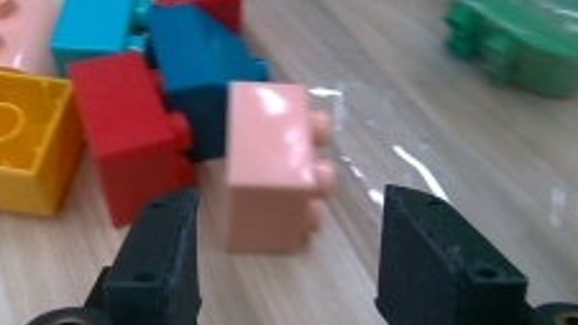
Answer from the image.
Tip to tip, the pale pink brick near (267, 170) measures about 4 cm.
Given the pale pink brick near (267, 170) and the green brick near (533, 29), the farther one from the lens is the green brick.
